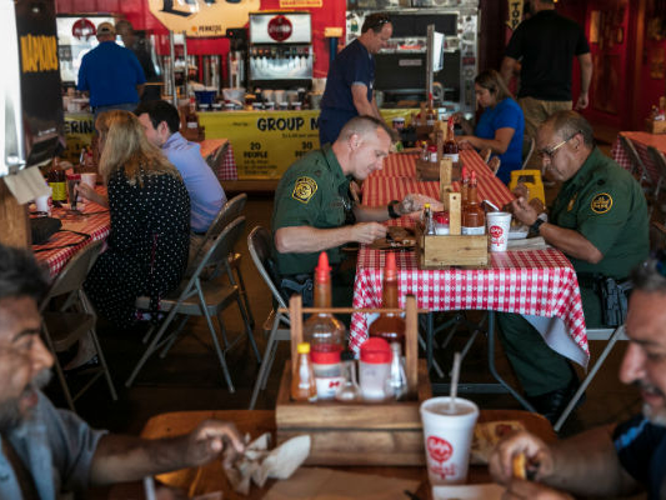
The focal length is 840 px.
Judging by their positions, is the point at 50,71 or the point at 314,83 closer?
the point at 50,71

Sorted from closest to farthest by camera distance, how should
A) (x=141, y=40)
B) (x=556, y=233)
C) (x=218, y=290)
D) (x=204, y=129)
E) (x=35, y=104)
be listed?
(x=35, y=104) → (x=556, y=233) → (x=218, y=290) → (x=204, y=129) → (x=141, y=40)

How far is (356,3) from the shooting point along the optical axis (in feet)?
37.3

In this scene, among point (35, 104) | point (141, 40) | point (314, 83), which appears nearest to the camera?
point (35, 104)

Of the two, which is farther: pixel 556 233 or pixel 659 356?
pixel 556 233

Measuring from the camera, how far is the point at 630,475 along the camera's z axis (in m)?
1.57

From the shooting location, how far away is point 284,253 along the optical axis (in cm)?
345

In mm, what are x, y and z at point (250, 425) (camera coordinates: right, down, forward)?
(-172, 366, 1753)

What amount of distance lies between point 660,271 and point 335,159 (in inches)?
97.1

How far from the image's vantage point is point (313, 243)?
3.36 m

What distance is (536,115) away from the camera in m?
8.33

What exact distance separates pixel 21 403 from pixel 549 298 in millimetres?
2037

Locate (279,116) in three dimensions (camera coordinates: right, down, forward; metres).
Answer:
(-0.59, -1.47, 9.25)

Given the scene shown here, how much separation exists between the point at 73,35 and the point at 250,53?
2.75 meters

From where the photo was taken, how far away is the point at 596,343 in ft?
15.1

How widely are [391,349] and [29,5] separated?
1.47m

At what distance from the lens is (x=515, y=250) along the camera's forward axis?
128 inches

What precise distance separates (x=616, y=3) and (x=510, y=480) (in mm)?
16094

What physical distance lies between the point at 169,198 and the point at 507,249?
5.60ft

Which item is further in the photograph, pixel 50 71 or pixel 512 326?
pixel 512 326

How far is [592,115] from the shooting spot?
1789 centimetres

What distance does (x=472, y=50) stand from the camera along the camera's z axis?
11.2 meters

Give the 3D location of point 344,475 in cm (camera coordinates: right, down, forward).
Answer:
(2, 42, 155)
